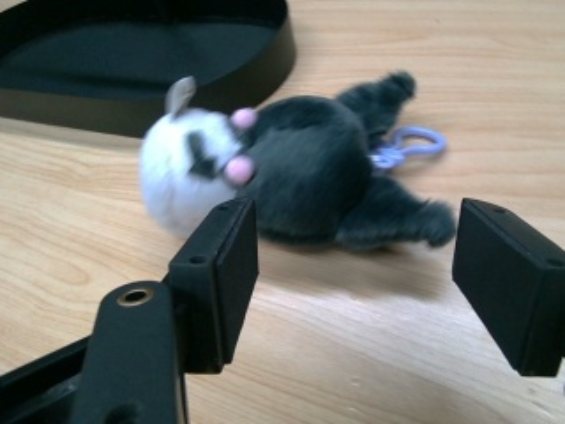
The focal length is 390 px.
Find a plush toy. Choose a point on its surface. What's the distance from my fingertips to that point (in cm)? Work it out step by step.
Where the fingertips would meet: at (354, 234), depth ≈ 11.2 cm
Plush toy: at (331, 202), depth ≈ 14.9 cm
Ahead = object depth - fingertip depth = 14.9 - 11.2 = 3.7 cm
Right of the fingertips ≈ -0.6 cm
Down from the fingertips ≈ -1.0 cm
Total distance = sqrt(ahead^2 + right^2 + down^2) = sqrt(3.7^2 + (-0.6)^2 + (-1.0)^2) = 3.9 cm
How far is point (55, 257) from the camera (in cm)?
19.5
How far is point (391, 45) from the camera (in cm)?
26.9
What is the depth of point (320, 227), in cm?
15.4
